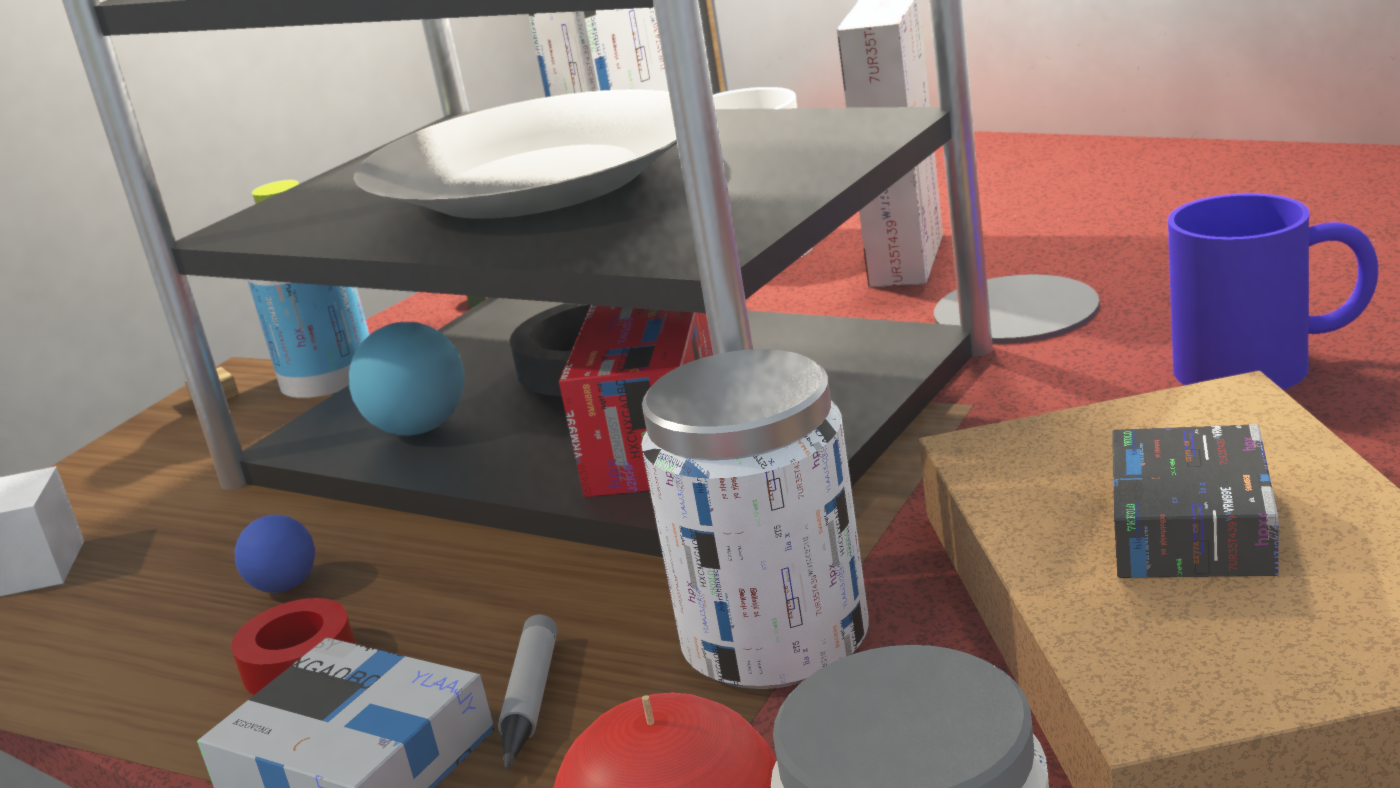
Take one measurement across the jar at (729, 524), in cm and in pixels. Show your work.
Real size: about 8.1 cm
Opposite edges: (660, 538), (852, 500)
Size in pixels = sqrt((852 - 660)^2 + (538 - 500)^2) = 196 px
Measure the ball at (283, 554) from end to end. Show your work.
Real size: about 3.9 cm
Opposite edges: (235, 554), (314, 554)
Size in pixels = 314 - 235 = 79 px
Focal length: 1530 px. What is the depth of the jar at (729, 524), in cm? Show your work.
Distance from the camera = focal length * real size / size in pixels = 1530 * 8.1 / 196 = 63.2 cm
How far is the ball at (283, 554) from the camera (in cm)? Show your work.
Distance from the camera = focal length * real size / size in pixels = 1530 * 3.9 / 79 = 75.5 cm
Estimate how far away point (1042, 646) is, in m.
0.566
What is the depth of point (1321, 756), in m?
0.508
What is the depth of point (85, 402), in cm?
121.1
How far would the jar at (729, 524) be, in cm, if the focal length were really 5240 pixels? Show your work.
Distance from the camera = focal length * real size / size in pixels = 5240 * 8.1 / 196 = 216.6 cm
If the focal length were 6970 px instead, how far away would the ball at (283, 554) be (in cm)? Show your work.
Distance from the camera = focal length * real size / size in pixels = 6970 * 3.9 / 79 = 344.1 cm
